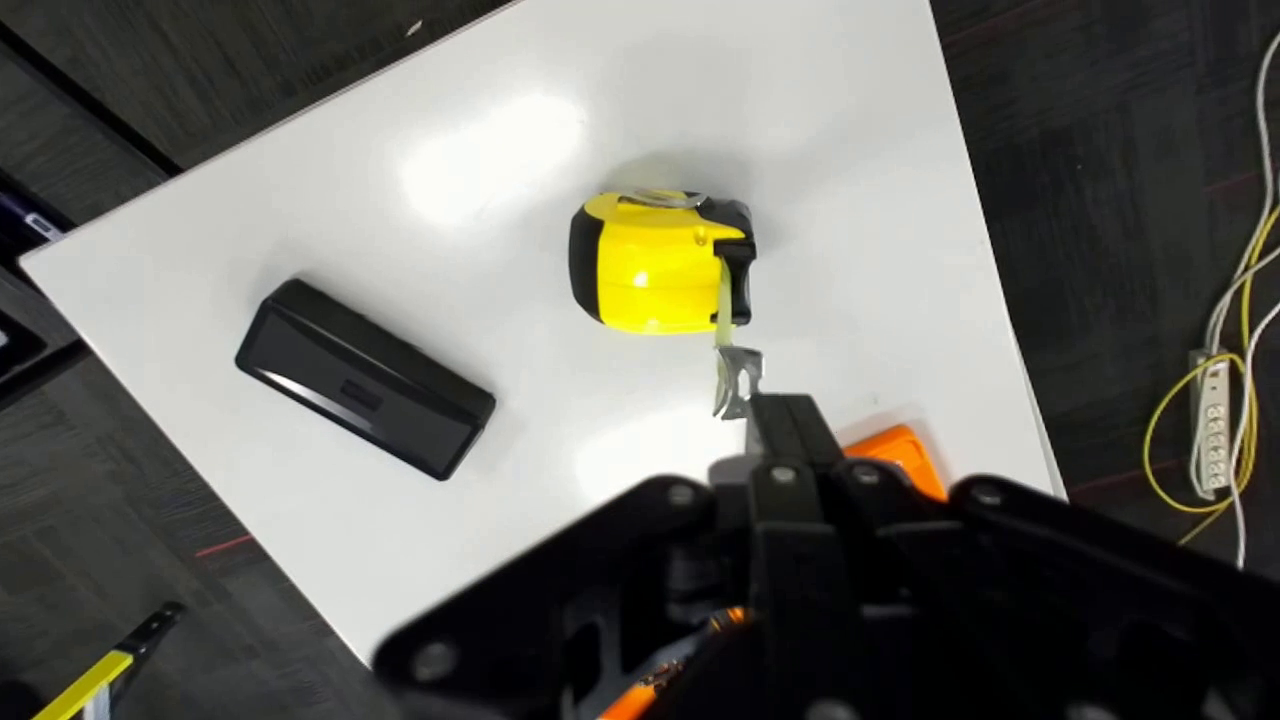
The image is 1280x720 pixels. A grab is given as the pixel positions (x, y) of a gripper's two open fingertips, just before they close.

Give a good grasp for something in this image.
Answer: [[332, 426], [405, 307]]

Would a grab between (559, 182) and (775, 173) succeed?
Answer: No

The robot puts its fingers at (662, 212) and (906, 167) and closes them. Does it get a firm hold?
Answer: No

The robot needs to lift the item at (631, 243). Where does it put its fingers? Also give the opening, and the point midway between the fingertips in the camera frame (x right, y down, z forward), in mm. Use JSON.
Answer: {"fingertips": [[566, 206], [748, 346]], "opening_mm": 90, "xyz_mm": [6, -32, 282]}

